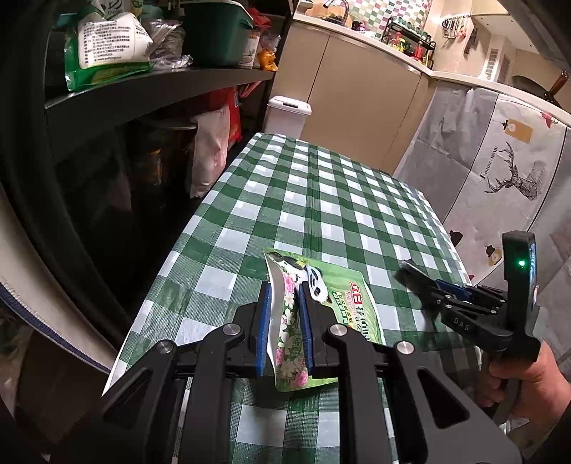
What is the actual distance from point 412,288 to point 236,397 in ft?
0.805

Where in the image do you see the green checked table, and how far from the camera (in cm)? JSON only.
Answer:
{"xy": [303, 200], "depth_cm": 32.7}

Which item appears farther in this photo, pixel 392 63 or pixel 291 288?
pixel 392 63

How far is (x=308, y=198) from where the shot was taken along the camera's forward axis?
0.334m

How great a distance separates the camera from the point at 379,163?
1.225 metres

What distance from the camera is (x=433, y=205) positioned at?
75.1 centimetres

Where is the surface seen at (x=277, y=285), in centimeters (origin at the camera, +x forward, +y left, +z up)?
(12.6, 0.5, -3.1)

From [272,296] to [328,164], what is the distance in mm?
406

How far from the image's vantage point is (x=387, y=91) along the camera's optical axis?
0.922 m

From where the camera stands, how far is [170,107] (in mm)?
412

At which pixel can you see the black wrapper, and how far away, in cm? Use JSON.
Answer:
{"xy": [410, 273], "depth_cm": 26.1}

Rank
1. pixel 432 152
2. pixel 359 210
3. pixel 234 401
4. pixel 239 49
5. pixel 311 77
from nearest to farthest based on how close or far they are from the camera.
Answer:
pixel 234 401 → pixel 359 210 → pixel 239 49 → pixel 432 152 → pixel 311 77

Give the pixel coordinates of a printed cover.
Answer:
(500, 171)

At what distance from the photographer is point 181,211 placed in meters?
0.546

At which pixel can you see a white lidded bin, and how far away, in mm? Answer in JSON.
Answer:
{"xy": [287, 114], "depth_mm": 855}

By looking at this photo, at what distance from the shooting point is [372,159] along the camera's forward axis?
1215 mm

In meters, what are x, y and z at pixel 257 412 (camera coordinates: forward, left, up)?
(0.116, 0.020, -0.127)

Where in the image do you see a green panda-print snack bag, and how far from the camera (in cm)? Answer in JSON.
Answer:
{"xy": [343, 296], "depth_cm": 17.0}

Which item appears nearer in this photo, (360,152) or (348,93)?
(348,93)

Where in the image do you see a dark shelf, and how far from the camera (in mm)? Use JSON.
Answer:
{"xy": [143, 89], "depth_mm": 137}

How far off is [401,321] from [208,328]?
0.199 meters

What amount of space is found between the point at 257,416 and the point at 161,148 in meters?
0.532

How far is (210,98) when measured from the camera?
0.556 meters
